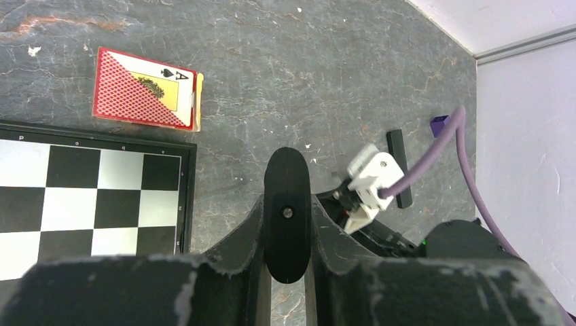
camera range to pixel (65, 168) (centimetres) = 24.6
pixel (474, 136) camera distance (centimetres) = 79.7
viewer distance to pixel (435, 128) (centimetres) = 65.0
